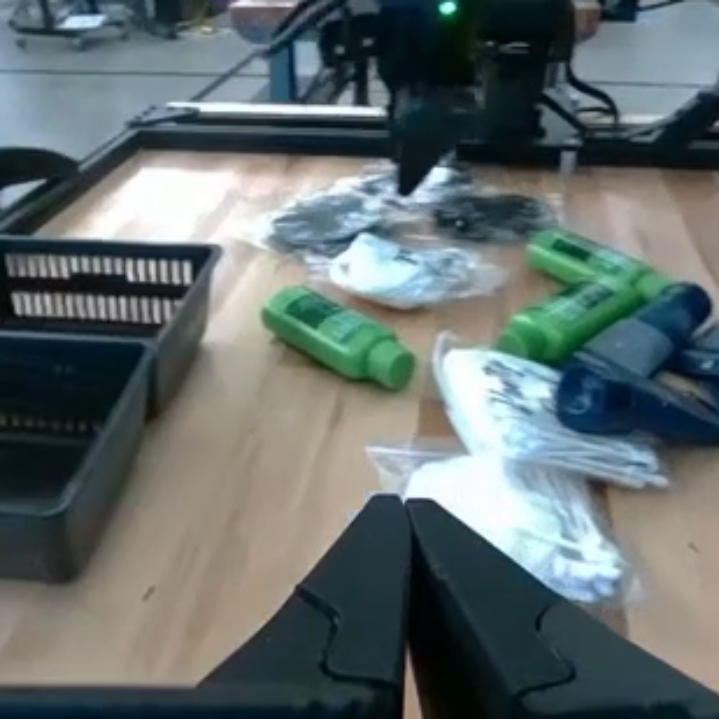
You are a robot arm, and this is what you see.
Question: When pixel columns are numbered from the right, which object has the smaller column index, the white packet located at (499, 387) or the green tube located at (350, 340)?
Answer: the white packet

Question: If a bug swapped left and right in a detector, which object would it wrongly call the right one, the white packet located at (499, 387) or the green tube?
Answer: the green tube

